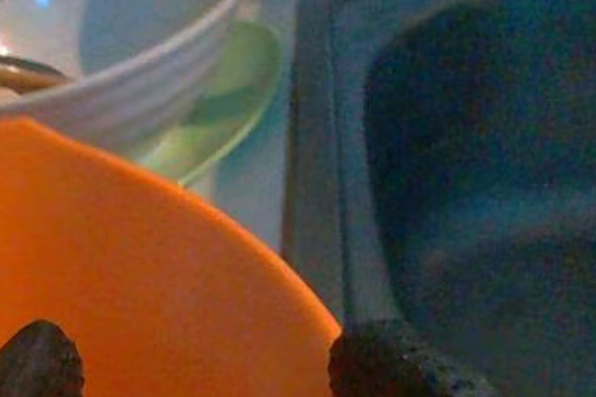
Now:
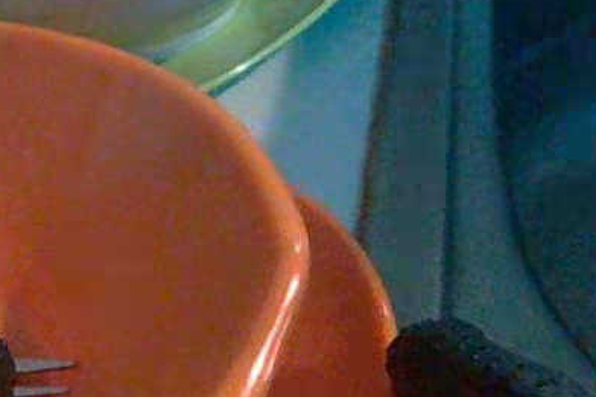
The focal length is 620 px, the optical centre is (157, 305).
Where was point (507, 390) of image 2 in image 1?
on the gripper
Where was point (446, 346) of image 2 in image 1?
on the gripper
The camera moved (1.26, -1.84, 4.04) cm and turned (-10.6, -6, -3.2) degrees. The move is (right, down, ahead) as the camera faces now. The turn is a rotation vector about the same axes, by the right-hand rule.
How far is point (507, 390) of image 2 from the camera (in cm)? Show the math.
Same point in image 1: it moves with the camera, so can't triangulate
Depth ≈ 7.5 cm
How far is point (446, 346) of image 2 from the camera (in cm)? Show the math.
Same point in image 1: it moves with the camera, so can't triangulate
Depth ≈ 8.8 cm
